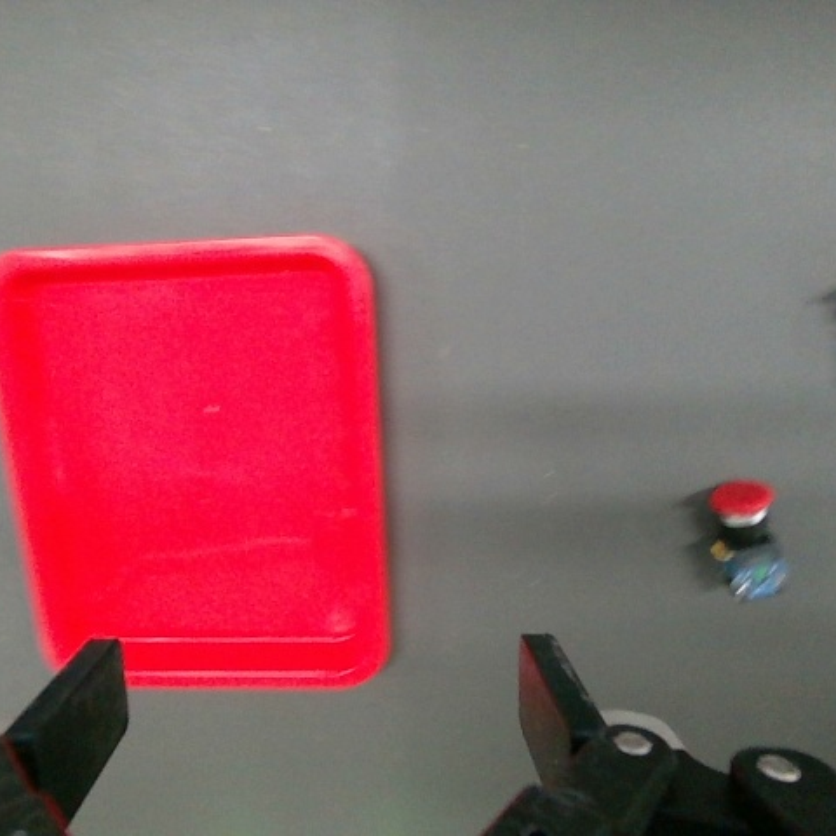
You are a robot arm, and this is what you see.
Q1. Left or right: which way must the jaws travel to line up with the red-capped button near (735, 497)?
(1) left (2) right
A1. 2

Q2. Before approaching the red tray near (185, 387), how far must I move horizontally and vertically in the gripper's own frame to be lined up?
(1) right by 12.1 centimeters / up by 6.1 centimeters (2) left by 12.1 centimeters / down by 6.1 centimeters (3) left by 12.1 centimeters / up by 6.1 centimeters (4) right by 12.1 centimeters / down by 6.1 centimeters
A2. 3

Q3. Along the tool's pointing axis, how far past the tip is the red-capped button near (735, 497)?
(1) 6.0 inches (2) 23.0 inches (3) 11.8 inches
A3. 3

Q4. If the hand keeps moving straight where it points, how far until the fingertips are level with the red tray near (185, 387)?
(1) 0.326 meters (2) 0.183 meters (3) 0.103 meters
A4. 1

